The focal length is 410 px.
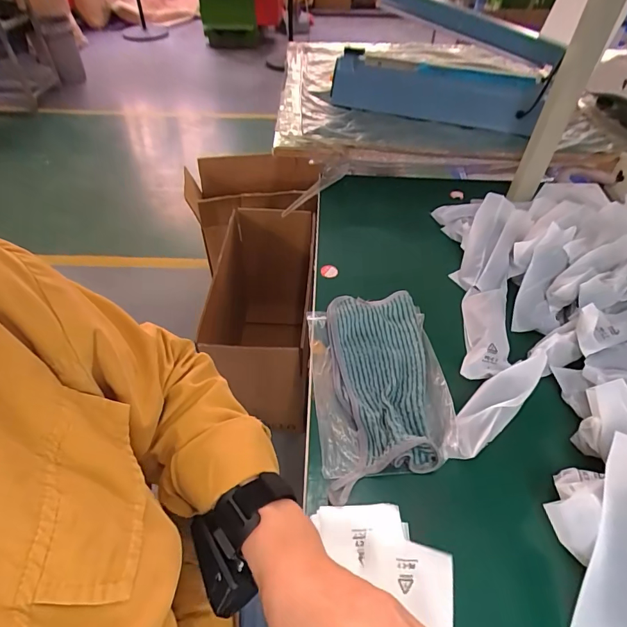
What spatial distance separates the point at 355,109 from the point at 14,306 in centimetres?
70.4

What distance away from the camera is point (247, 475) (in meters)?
0.301

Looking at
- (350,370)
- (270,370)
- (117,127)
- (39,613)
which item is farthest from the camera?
(117,127)

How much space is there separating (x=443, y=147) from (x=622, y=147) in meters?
0.314

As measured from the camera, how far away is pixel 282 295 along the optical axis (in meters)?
1.485

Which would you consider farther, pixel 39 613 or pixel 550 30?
pixel 550 30

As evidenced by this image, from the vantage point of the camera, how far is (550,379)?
46.2 centimetres

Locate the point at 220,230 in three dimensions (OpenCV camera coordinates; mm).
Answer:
(-315, -280, 1378)

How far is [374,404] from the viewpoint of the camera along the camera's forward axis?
428mm

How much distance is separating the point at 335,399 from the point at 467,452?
0.139 metres

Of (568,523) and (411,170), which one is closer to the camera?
(568,523)

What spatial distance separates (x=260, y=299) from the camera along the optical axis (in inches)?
58.81

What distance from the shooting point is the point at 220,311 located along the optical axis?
1.501 m

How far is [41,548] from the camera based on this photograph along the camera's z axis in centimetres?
17.2

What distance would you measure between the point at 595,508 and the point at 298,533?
246 mm

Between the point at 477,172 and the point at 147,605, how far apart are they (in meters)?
0.732

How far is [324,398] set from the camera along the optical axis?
17.19 inches

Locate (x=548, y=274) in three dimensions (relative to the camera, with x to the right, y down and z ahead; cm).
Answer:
(29.4, -4.8, 51.0)

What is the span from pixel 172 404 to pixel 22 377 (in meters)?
0.142

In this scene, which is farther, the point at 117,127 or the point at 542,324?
the point at 117,127

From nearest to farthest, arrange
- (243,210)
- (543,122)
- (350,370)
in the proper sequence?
(350,370), (543,122), (243,210)

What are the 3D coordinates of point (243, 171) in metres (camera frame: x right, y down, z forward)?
(-0.245, -0.496, 1.423)

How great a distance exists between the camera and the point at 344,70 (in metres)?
0.711
